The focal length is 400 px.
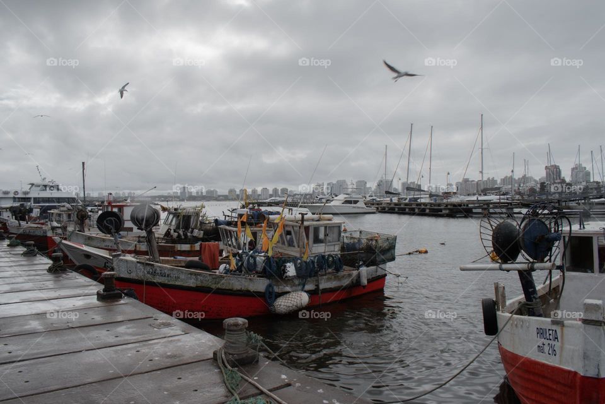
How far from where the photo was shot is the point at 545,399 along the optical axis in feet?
23.1

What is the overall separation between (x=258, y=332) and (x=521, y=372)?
778 cm

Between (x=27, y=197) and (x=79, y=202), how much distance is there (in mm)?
12439

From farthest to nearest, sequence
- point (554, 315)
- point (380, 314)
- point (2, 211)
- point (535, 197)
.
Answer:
point (2, 211) > point (535, 197) > point (380, 314) > point (554, 315)

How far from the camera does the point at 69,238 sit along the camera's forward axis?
20078 millimetres

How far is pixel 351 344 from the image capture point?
12250 millimetres

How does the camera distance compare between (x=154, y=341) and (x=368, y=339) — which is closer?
(x=154, y=341)

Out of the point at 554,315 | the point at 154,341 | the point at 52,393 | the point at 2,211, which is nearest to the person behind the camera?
the point at 52,393

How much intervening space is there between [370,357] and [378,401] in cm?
245

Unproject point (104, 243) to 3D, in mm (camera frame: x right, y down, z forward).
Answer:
(-9586, 2033, 19219)

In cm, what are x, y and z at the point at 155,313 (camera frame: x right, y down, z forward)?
(-288, 218, 776)

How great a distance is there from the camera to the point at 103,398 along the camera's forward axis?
174 inches

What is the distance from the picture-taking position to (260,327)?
13211 millimetres

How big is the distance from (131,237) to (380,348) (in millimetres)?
14951

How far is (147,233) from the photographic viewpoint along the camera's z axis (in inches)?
476

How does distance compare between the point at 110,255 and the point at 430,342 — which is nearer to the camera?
the point at 430,342

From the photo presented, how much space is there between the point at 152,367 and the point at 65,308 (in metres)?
4.04

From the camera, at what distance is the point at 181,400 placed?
4352 millimetres

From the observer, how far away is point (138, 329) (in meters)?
6.77

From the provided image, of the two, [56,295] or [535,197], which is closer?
[56,295]

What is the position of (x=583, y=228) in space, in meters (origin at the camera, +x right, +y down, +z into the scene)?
(6.41, 0.61, 9.02)

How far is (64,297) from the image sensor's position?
908cm

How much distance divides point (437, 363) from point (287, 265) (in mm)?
5742
